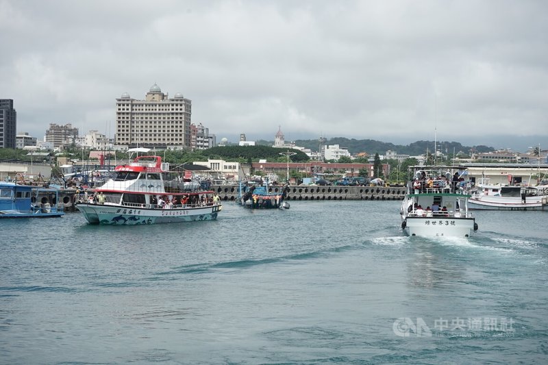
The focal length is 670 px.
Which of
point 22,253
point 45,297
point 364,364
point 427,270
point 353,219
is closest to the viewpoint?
point 364,364

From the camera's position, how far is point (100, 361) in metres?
19.8

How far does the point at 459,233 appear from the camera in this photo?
1762 inches

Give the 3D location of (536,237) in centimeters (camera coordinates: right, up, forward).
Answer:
(2047, -432, 5225)

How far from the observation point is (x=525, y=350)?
67.8 ft

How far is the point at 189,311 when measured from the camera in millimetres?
25234

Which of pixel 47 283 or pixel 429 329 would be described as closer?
pixel 429 329

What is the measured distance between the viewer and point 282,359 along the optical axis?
1986 cm

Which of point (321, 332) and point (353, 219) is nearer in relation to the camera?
point (321, 332)

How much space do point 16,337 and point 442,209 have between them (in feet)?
110

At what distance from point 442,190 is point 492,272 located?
15590 millimetres

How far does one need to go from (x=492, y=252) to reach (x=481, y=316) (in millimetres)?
16960

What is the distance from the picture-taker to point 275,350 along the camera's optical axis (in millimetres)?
20688

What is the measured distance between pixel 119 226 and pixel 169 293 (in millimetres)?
31430

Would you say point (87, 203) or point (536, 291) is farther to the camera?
point (87, 203)

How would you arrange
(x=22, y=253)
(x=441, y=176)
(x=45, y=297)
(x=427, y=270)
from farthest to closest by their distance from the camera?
(x=441, y=176) > (x=22, y=253) > (x=427, y=270) > (x=45, y=297)

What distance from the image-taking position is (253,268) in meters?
35.7

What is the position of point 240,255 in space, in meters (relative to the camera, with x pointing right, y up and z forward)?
(-2.05, -4.49, 41.47)

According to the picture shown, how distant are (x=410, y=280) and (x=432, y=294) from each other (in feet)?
10.9

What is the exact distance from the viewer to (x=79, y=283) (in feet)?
101

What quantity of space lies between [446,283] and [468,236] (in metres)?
15.0

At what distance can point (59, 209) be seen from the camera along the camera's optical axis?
73.0 meters

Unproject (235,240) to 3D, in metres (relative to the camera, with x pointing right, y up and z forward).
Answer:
(-2.87, -4.40, 50.62)
